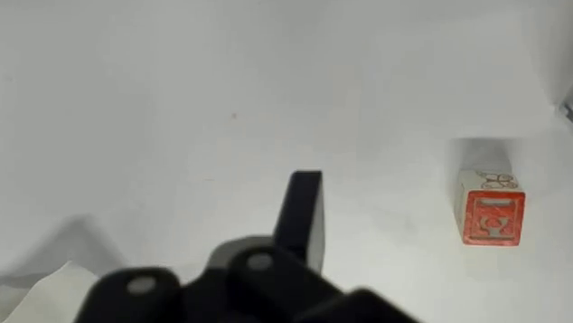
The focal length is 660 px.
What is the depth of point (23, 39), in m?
0.333
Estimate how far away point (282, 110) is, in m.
0.350
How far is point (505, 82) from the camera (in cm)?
35.0
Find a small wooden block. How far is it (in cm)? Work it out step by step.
Pixel: (490, 194)
Edge pixels: (486, 244), (493, 171)
Apparent size = √((493 − 486)² + (244 − 171)²) = 73 px
Real size ≈ 3.8 cm
Depth = focal length × real size / apparent size = 660 × 3.8 / 73 = 34.4 cm
